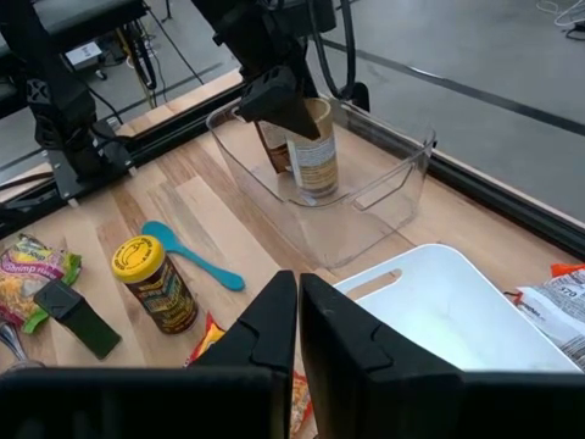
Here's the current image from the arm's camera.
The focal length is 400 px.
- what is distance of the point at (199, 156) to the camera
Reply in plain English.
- I'd say 648 mm.
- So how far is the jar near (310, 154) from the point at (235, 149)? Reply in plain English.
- Straight line: 209 mm.
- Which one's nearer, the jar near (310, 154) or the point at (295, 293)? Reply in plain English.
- Looks like the point at (295, 293).
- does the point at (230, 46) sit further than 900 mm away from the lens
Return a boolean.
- False
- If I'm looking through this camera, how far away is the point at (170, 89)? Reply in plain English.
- Roughly 3038 mm.
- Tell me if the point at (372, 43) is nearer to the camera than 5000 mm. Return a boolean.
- True
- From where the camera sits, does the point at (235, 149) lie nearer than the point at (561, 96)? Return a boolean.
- True
